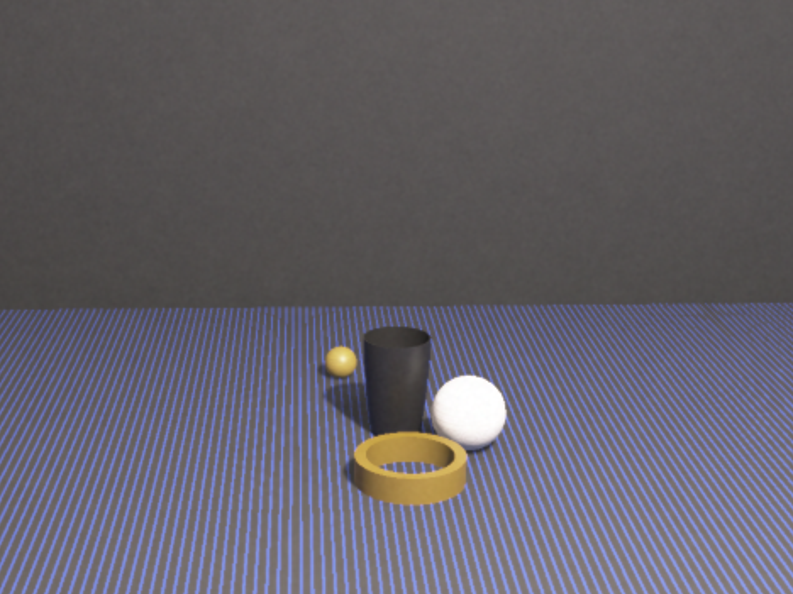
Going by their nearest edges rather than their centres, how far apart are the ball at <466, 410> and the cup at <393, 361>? 0.013 metres
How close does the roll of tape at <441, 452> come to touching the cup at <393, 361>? 0.033 metres
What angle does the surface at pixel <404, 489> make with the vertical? 0 deg
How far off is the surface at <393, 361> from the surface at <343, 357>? 0.173 metres
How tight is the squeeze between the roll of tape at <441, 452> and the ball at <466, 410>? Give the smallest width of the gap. 0.009 metres
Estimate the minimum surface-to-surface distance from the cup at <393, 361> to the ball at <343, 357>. 0.107 metres
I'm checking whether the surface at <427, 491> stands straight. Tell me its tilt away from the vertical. 0 deg
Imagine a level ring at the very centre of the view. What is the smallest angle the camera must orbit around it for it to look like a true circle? 73 deg
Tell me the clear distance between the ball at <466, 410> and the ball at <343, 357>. 0.163 metres
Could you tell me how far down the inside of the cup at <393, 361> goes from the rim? 0.086 metres
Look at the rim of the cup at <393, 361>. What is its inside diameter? 0.059 metres
